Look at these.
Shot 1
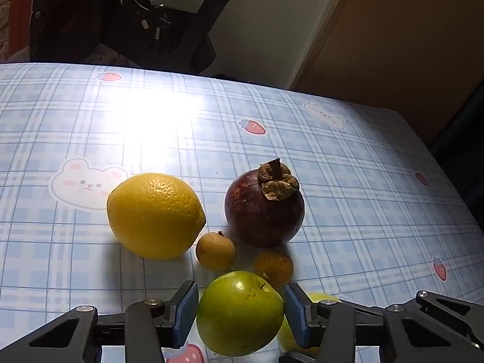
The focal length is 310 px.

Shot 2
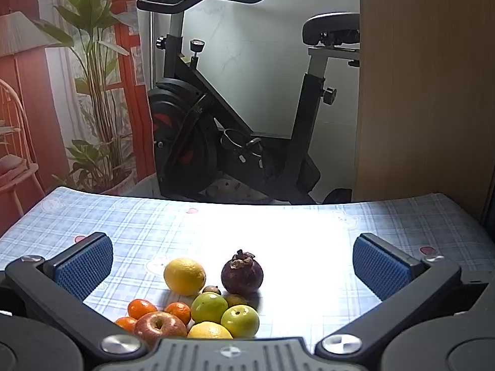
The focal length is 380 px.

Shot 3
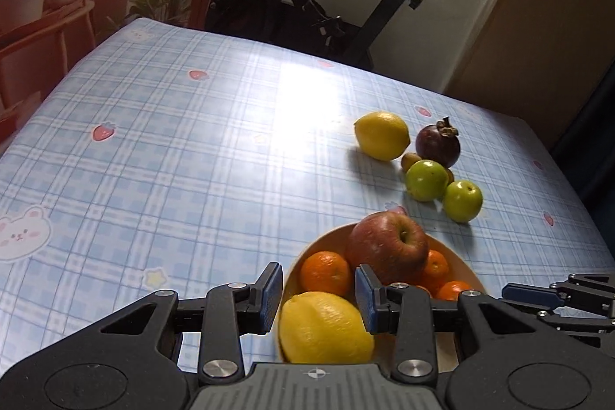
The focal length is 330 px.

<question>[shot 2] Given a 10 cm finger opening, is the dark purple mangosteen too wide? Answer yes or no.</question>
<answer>no</answer>
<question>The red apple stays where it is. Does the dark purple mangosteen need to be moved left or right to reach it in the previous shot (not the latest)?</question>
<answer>left</answer>
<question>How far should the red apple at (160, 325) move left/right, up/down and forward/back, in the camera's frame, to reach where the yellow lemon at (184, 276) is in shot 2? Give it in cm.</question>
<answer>right 1.9 cm, then up 3.4 cm, then forward 8.7 cm</answer>
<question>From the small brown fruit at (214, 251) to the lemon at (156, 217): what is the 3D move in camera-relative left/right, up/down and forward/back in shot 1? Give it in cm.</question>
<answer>left 3.1 cm, then up 2.3 cm, then back 3.1 cm</answer>
